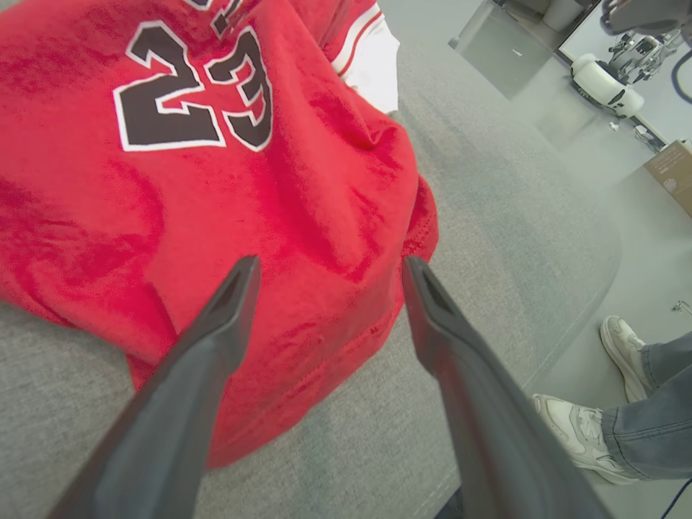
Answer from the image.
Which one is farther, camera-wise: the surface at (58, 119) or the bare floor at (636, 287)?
The bare floor at (636, 287).
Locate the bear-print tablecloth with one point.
I can't see the bear-print tablecloth here.
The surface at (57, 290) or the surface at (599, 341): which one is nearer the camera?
The surface at (57, 290).
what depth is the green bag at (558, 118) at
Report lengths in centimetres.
I don't see the green bag anywhere in the frame.
